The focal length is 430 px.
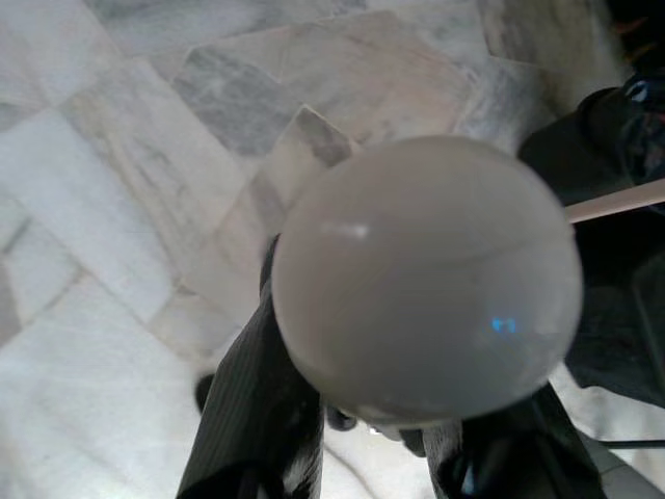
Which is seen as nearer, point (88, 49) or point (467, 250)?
point (467, 250)

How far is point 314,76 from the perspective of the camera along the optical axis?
0.82m

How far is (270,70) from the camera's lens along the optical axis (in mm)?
784

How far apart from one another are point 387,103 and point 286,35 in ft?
0.79

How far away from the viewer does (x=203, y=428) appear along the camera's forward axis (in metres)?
0.06

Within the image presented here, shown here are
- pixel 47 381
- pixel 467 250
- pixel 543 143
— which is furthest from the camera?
pixel 543 143

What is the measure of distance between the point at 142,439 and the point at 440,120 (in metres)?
0.84

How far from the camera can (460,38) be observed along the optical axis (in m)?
0.96

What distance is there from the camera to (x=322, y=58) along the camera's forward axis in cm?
83.2

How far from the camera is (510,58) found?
1.02 m

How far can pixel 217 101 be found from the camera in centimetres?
73.9

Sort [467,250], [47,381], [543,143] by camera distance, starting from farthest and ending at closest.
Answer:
[543,143] > [47,381] > [467,250]

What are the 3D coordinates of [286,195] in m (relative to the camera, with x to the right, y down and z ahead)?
(-0.095, -0.097, 0.778)

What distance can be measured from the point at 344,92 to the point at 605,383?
3.020 feet

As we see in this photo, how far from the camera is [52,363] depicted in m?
0.61

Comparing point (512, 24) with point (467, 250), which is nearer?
point (467, 250)

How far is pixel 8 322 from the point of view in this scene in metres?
0.60

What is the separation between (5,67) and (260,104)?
38.2 centimetres

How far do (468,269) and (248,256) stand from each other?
698mm

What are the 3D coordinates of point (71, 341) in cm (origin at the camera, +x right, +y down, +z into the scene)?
(-40.0, 13.9, 62.6)

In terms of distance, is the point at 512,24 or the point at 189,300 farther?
the point at 512,24

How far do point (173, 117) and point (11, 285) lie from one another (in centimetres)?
35.1

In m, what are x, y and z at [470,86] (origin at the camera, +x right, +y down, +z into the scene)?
(0.305, -0.374, 0.969)
